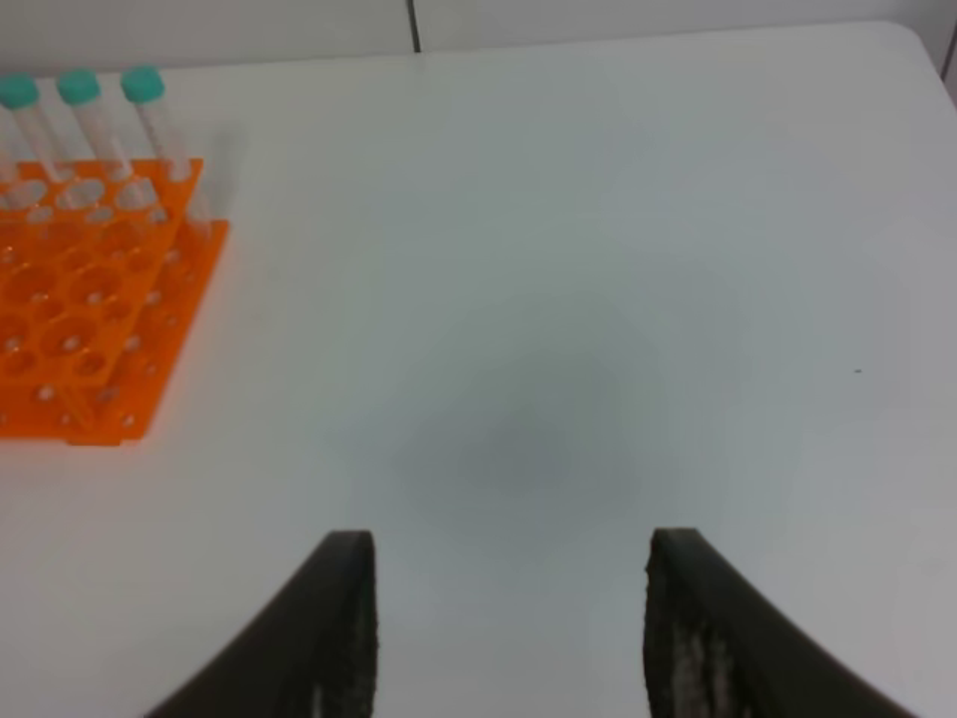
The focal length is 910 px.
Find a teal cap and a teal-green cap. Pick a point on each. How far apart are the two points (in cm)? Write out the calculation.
Teal cap: pixel (78, 86), depth ≈ 47.3 cm
Teal-green cap: pixel (141, 83), depth ≈ 46.9 cm
Difference in the image plane ≈ 3.4 cm
Depth difference = 47.3 - 46.9 = 0.4 cm
Total distance = √(difference in the image plane² + depth difference²) = √(3.4² + 0.4²) = 3.4 cm
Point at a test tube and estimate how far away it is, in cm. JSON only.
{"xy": [18, 89], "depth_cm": 48.3}
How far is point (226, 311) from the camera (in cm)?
52.1
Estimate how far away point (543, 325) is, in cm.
50.0
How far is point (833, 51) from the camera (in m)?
0.647
